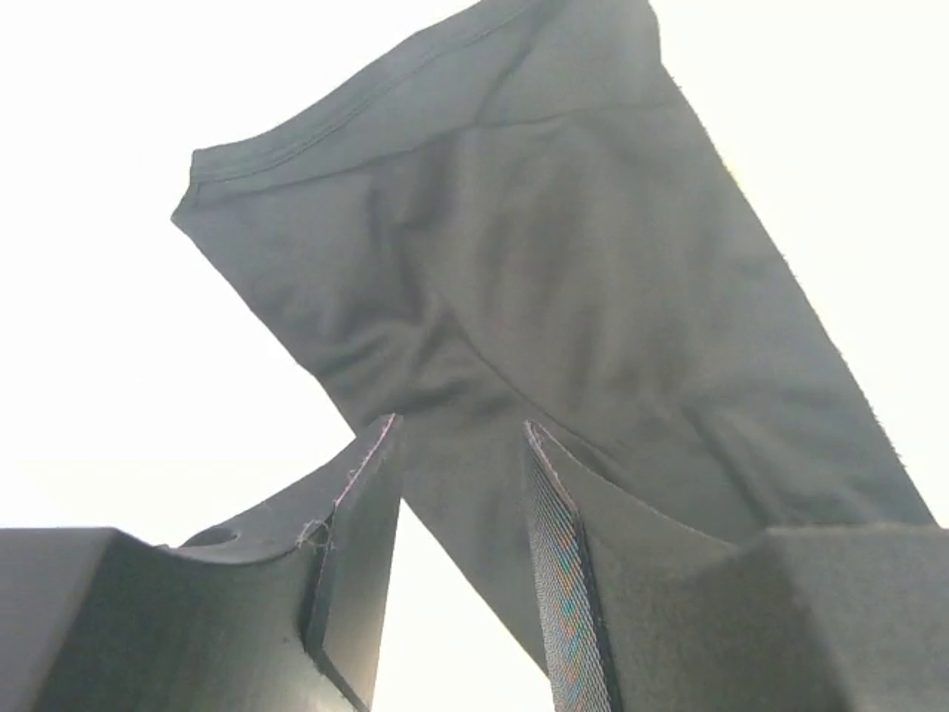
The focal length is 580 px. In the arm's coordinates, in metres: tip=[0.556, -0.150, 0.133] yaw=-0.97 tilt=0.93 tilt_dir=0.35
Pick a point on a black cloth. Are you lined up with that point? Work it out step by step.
Black cloth: at (501, 233)
Spot straight below the gripper: (378, 405)
Error right in the picture: about 0.057 m
Error up in the picture: about 0.080 m
Picture right, in the arm's axes = (cos(yaw), sin(yaw)) = (cos(-0.97), sin(-0.97)) = (0.565, -0.825)
Picture up, in the arm's axes = (-sin(yaw), cos(yaw)) = (0.825, 0.565)
Move = error right * picture right + error up * picture up = 0.057 * (0.565, -0.825) + 0.080 * (0.825, 0.565) = (0.098, -0.002) m
New position = tip + move = (0.556, -0.150) + (0.098, -0.002) = (0.654, -0.152) m
Length of the move = sqrt(0.098^2 + (-0.002)^2) = 0.098 m
Lined up (within 0.02 m)? 0.098 >= 0.02, so no
